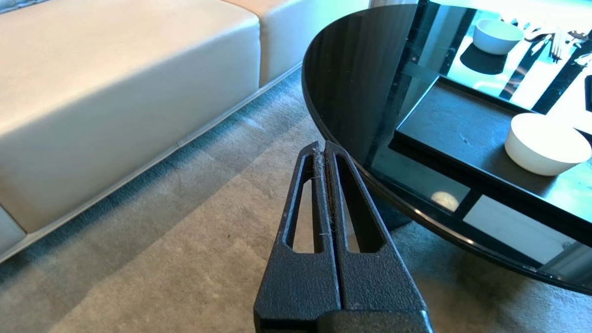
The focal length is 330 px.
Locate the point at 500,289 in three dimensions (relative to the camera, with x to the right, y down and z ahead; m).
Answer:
(0.552, 0.332, 0.865)

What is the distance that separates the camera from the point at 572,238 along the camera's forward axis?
44.7 centimetres

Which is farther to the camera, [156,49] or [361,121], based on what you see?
[156,49]

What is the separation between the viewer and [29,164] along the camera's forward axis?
625mm

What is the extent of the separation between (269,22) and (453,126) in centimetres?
70.5

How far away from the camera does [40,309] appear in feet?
2.486

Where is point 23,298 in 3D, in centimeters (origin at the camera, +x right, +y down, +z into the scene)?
(-65.8, 31.9, 77.6)

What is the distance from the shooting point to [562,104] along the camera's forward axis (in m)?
0.698

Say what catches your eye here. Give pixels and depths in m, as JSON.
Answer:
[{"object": "small bowl", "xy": [497, 35], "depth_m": 0.855}, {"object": "dish", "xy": [547, 143], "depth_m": 0.515}, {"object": "tray", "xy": [453, 126], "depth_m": 0.601}, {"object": "carpet", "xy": [175, 266], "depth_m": 0.845}]

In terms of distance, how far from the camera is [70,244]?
871 millimetres

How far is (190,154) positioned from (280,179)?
0.339 metres

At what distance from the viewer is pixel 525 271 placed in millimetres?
407

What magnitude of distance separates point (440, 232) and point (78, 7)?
1.039 metres

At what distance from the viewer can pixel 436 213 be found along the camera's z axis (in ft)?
1.510

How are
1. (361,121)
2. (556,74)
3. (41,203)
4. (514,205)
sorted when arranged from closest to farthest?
(514,205)
(361,121)
(41,203)
(556,74)

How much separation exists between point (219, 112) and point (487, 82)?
2.490 feet

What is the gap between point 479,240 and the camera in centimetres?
43.3

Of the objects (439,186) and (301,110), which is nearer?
(439,186)
